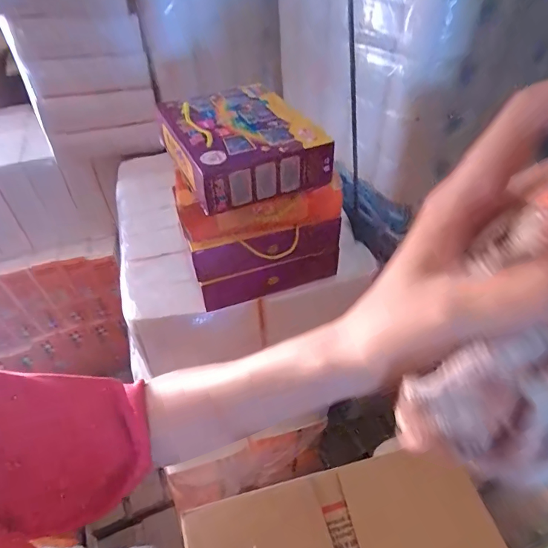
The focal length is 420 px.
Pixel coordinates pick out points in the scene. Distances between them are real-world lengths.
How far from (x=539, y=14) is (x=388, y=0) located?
23.1 cm

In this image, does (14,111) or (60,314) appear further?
(60,314)

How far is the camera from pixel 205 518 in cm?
60.0

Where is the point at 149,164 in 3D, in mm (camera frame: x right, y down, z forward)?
(-359, -314, 1214)

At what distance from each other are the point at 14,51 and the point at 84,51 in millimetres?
148

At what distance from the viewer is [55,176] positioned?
1.216 metres

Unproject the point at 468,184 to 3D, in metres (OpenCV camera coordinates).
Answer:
(0.070, -0.032, 0.152)

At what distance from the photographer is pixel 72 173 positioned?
1.213 metres

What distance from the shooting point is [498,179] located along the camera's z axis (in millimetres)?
145

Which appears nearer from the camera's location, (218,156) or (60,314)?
(218,156)

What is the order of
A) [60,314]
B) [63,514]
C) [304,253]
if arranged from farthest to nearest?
[60,314] > [304,253] > [63,514]

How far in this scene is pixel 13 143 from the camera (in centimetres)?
115.0

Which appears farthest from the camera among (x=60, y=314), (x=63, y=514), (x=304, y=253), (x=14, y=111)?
(x=60, y=314)

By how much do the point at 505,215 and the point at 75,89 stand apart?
3.769 ft

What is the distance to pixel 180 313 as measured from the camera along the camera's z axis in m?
0.738

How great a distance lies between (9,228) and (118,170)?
0.376 metres

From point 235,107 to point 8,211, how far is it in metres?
0.920

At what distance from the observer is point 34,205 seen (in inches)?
49.62

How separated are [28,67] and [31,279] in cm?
59.3

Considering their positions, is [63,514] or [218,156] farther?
[218,156]

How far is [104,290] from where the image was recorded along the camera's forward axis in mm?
1320

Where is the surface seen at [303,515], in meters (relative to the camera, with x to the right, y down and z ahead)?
(0.043, 0.347, 0.608)

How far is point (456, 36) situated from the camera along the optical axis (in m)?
0.638
